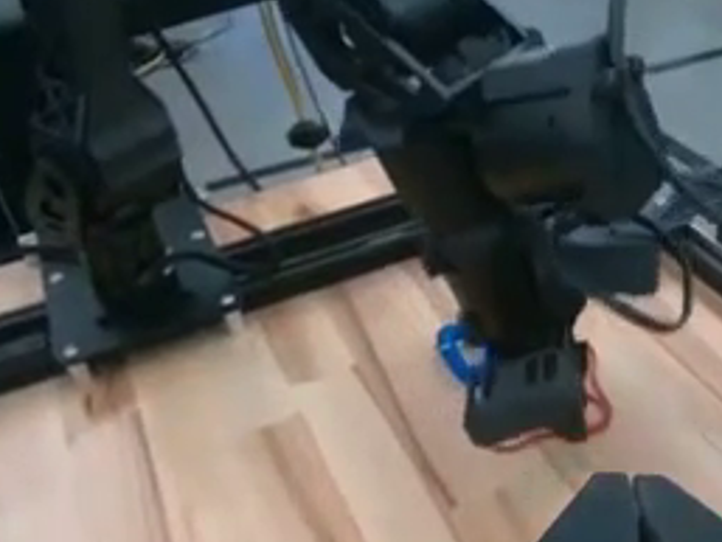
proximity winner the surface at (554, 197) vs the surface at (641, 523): The surface at (641, 523).
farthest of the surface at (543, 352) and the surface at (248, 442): The surface at (248, 442).
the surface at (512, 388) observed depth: 16.5 in.
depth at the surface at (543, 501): 19.1 in.
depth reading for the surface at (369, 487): 20.6 in.
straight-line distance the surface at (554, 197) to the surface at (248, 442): 10.8 in.
